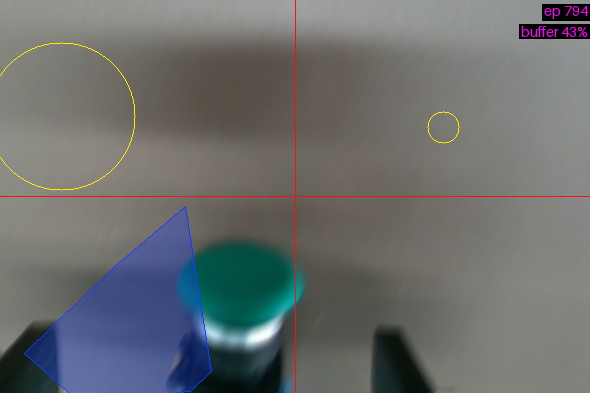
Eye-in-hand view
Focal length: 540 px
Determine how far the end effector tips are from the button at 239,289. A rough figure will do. Around 2 cm.
